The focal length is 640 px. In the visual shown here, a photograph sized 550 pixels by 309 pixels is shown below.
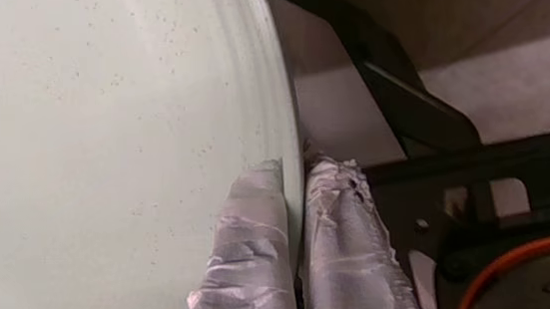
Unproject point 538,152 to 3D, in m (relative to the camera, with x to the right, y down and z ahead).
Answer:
(0.107, 0.000, 0.268)

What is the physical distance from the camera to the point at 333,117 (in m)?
0.511

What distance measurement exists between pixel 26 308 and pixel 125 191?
60 millimetres

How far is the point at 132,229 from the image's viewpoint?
0.173 m

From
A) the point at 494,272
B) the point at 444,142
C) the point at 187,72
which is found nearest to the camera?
the point at 187,72

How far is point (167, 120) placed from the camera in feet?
0.507

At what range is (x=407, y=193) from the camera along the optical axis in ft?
0.941

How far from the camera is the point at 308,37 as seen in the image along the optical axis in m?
0.496

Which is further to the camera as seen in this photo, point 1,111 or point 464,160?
point 464,160

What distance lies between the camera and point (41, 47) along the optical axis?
163 mm

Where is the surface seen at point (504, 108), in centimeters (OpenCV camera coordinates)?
(24.7, -4.8, 71.5)

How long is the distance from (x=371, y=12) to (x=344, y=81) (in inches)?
9.23

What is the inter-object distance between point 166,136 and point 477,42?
23.61 inches

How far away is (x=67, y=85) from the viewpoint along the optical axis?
0.542 ft

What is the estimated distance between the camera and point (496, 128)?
727mm

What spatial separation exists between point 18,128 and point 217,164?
0.211 feet

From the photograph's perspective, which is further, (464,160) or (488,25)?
(488,25)

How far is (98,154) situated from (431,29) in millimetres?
589

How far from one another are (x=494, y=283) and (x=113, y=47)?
0.173 metres

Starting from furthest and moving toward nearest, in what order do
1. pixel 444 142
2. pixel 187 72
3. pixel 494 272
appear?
pixel 444 142
pixel 494 272
pixel 187 72

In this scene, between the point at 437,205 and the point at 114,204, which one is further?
the point at 437,205

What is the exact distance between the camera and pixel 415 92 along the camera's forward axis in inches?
20.22

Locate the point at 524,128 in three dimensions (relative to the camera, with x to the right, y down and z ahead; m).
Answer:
(0.270, -0.027, 0.717)
